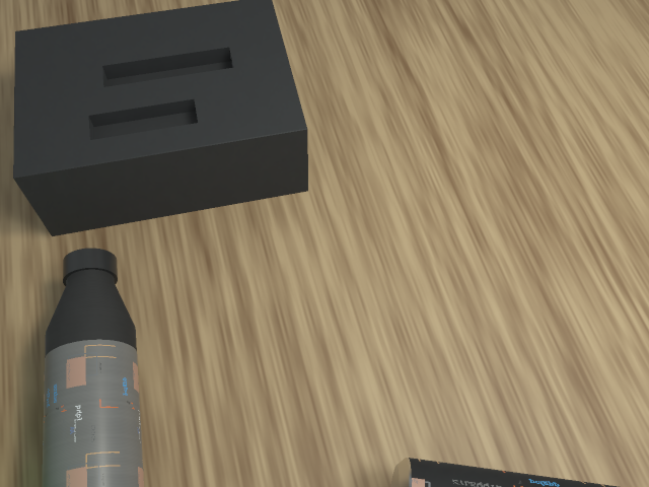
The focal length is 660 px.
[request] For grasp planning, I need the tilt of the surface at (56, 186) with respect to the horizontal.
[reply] approximately 90°
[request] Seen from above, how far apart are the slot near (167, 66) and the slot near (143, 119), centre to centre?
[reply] approximately 44 mm
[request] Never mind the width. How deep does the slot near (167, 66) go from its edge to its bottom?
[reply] approximately 12 mm
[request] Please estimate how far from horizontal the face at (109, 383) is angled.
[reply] approximately 35°
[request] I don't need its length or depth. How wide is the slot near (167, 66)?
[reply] approximately 18 mm
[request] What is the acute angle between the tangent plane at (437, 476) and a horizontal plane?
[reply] approximately 42°
